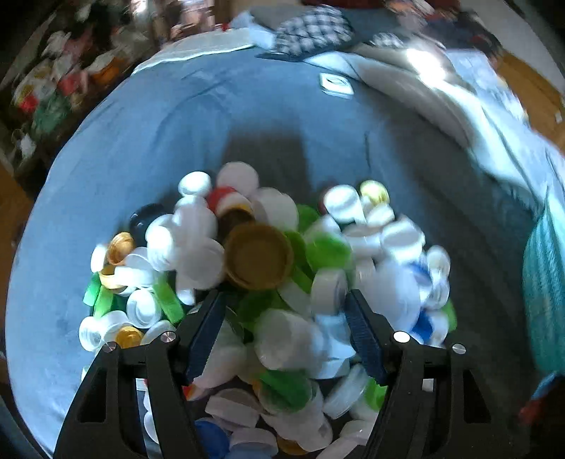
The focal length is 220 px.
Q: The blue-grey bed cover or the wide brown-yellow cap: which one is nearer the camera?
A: wide brown-yellow cap
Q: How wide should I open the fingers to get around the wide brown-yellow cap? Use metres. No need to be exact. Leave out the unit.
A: 0.04
